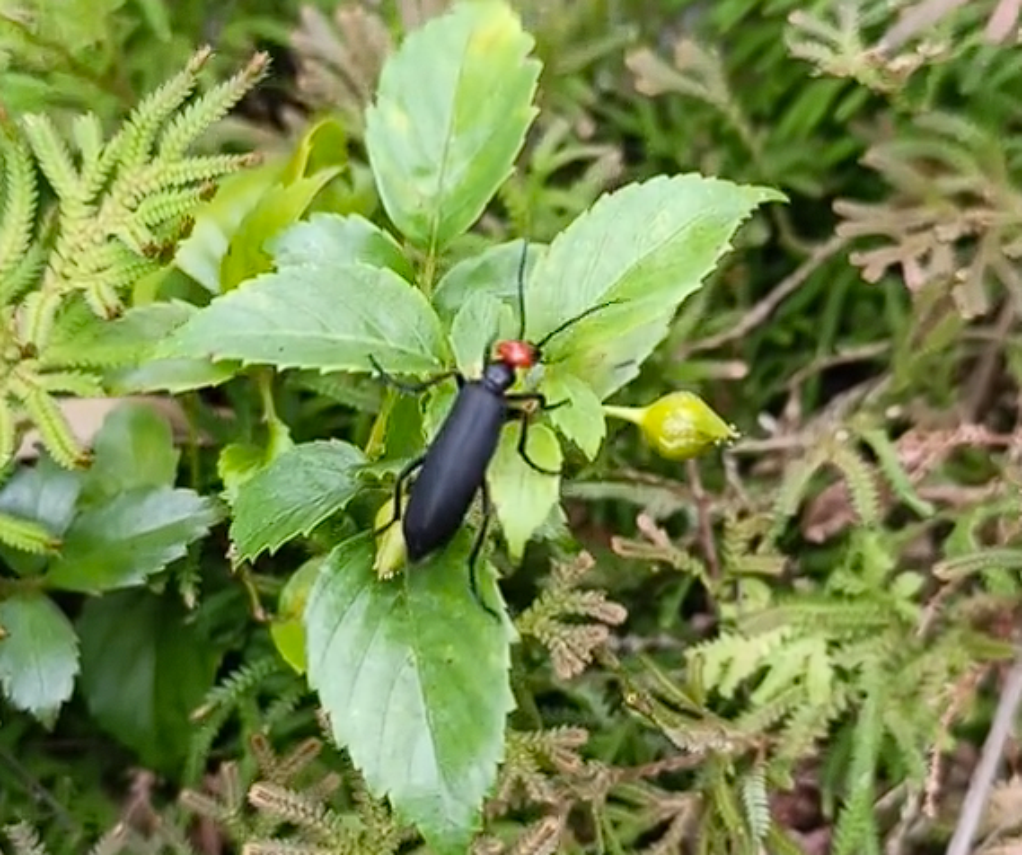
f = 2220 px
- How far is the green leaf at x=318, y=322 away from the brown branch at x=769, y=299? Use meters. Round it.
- 0.07 m
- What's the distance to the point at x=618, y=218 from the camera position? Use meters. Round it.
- 0.18 m
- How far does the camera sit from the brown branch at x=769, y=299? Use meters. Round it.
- 0.23 m
